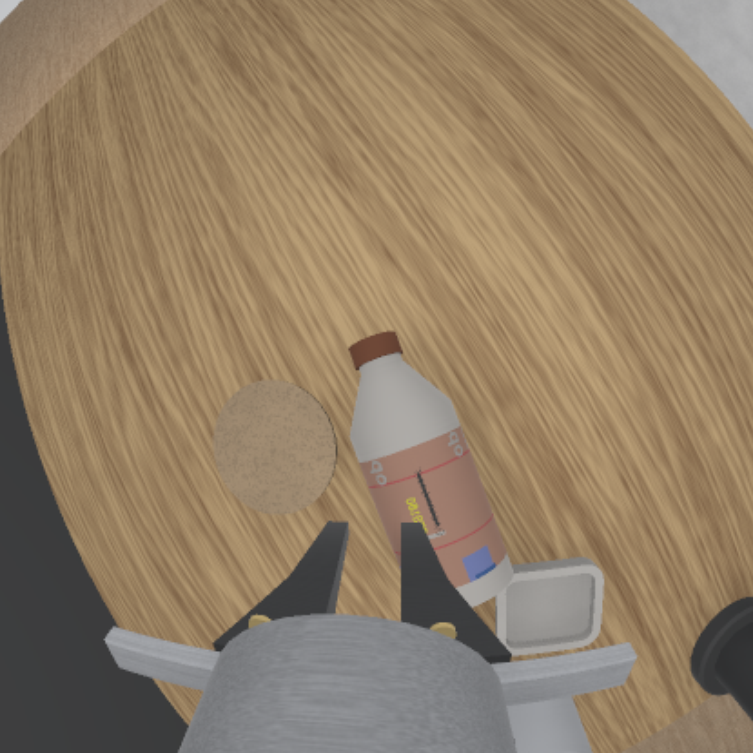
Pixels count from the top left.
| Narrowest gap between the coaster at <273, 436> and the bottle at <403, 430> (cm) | 2.6 |
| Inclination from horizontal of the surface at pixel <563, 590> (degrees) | 0 |
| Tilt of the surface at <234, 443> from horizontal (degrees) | 0 |
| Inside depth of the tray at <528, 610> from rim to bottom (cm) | 1.0 |
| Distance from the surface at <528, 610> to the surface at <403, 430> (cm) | 16.4 |
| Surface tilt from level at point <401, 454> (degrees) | 3 |
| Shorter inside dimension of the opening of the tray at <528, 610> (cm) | 5.4 |
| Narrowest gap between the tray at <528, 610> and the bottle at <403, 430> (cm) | 0.9 |
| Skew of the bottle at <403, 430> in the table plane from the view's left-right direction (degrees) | 70 |
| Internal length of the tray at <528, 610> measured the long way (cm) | 6.2 |
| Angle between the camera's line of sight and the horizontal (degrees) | 79 |
